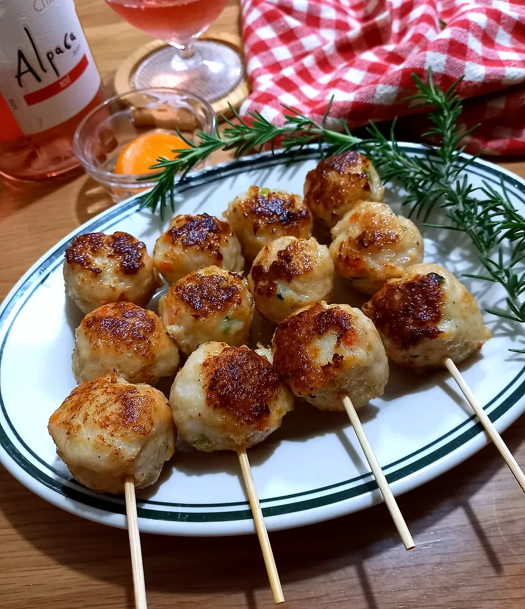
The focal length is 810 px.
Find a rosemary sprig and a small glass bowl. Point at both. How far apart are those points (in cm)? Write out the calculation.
Rosemary sprig: at (242, 144), depth: about 34.9 cm
Small glass bowl: at (131, 126), depth: about 39.4 cm
Difference across the image: about 5.8 cm
Depth difference = 39.4 - 34.9 = 4.5 cm
Distance = sqrt(difference across the image^2 + depth difference^2) = sqrt(5.8^2 + 4.5^2) = 7.3 cm
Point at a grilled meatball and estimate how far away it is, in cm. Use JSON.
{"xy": [427, 318], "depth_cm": 27.3}
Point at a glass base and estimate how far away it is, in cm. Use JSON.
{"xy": [192, 70], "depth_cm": 42.6}
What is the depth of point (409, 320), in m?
0.275
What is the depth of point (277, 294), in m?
0.290
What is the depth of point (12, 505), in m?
0.282
